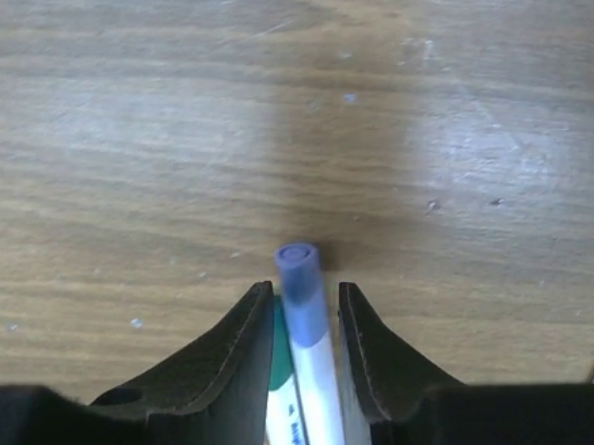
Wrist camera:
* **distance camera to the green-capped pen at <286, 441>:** 18.5 cm.
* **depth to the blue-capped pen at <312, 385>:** 16.9 cm.
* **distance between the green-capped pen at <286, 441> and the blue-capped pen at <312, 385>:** 3.1 cm.
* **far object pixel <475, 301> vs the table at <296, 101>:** Pixel <475, 301>.
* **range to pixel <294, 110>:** 13.7 cm.
